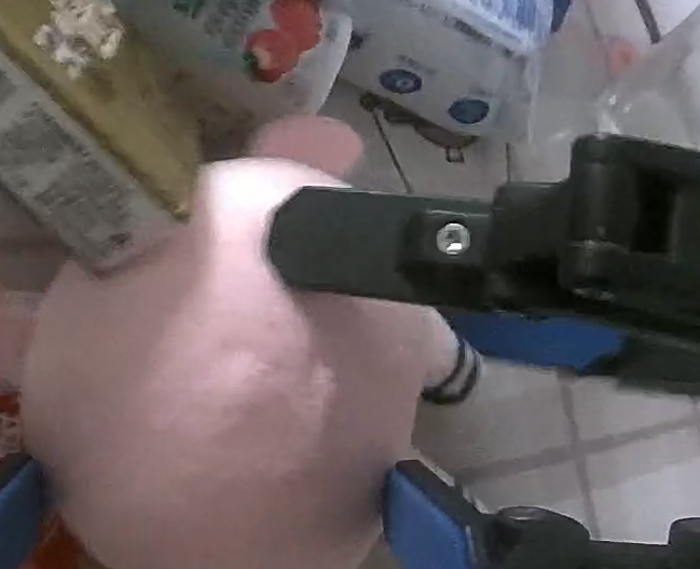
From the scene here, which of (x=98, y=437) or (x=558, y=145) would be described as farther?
(x=558, y=145)

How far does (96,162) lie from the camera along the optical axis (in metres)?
0.129

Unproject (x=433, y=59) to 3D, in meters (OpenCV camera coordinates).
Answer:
(0.026, -0.066, 0.234)

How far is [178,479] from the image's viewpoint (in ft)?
0.447

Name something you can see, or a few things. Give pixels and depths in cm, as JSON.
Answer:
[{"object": "tiled table", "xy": [570, 427], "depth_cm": 26.1}, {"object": "gold box", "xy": [19, 81], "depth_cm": 11.7}, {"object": "round pink plush toy", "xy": [203, 394], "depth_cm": 13.6}]

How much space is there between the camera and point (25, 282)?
18.8 centimetres

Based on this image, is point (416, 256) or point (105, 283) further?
point (105, 283)

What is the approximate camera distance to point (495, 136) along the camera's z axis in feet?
0.867

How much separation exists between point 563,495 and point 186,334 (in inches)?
6.41

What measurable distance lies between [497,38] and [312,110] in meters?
0.069

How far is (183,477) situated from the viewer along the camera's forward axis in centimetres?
13.6

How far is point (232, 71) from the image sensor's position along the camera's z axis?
188 millimetres

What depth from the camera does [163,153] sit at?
5.58 inches

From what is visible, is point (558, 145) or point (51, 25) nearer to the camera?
point (51, 25)

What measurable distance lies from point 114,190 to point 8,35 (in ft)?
0.105

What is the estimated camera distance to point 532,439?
25.2cm

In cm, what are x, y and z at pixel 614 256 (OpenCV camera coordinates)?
(2.8, -0.3, 8.4)

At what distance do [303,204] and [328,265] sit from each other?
0.012m
